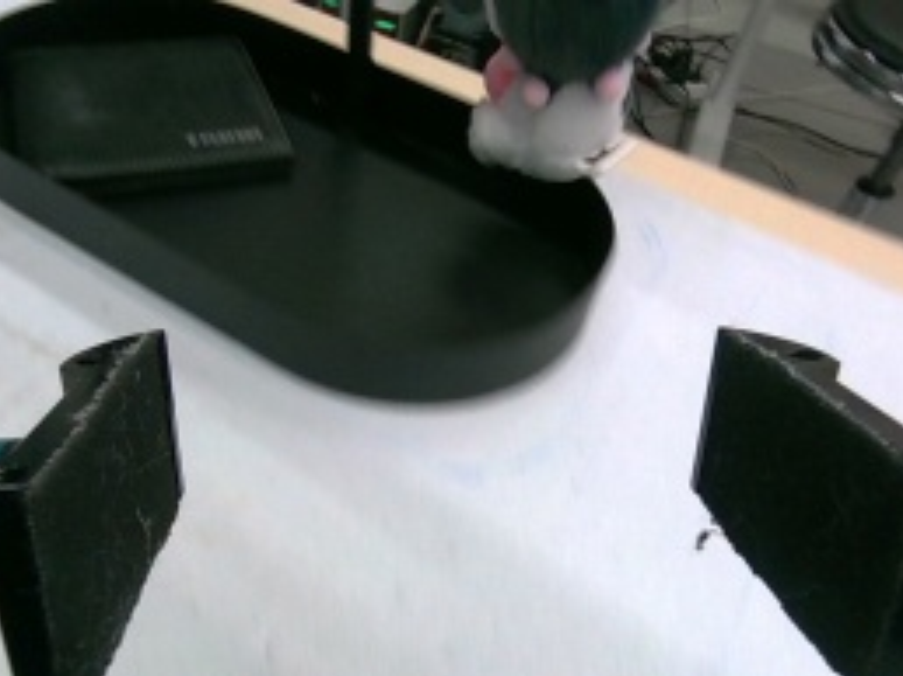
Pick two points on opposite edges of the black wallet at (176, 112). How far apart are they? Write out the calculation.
Physical span ≈ 10.8 cm
Edges: (16, 126), (271, 105)
Span in pixels = √((271 - 16)² + (126 - 105)²) = 256 px
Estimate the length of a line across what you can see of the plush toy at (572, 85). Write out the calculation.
Physical span ≈ 5.1 cm
Edges: (485, 74), (623, 93)
Span in pixels = √((623 - 485)² + (93 - 74)²) = 139 px
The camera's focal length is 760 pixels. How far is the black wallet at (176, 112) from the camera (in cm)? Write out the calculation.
Depth = focal length · physical span / span in pixels = 760 · 10.8 / 256 = 32.1 cm
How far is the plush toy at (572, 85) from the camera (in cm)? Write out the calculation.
Depth = focal length · physical span / span in pixels = 760 · 5.1 / 139 = 27.9 cm
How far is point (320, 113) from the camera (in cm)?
36.4
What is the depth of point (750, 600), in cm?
22.3
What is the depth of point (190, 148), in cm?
31.9
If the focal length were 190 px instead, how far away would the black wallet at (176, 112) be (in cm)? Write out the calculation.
Depth = focal length · physical span / span in pixels = 190 · 10.8 / 256 = 8.0 cm
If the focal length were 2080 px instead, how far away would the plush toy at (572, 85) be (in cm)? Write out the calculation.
Depth = focal length · physical span / span in pixels = 2080 · 5.1 / 139 = 76.3 cm
